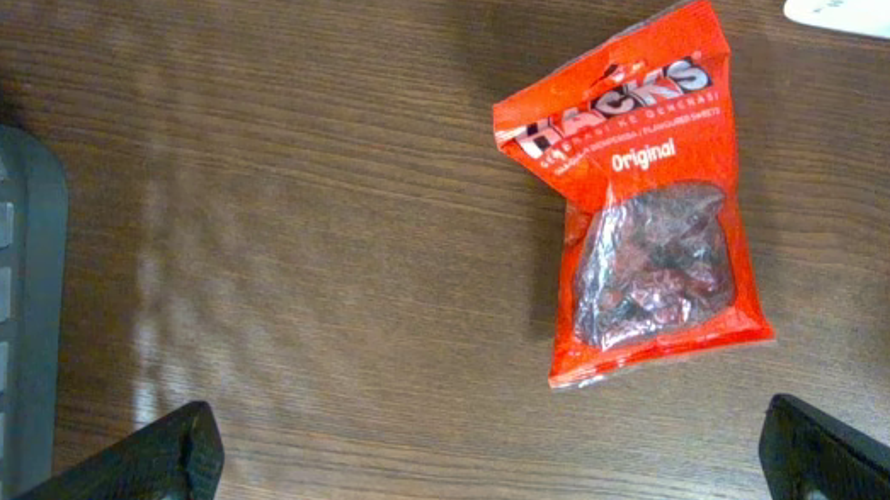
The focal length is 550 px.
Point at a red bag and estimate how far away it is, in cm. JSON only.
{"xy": [616, 128], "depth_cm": 22.0}
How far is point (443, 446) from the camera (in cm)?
30.2
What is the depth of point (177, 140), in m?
0.291
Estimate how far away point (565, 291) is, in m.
0.254
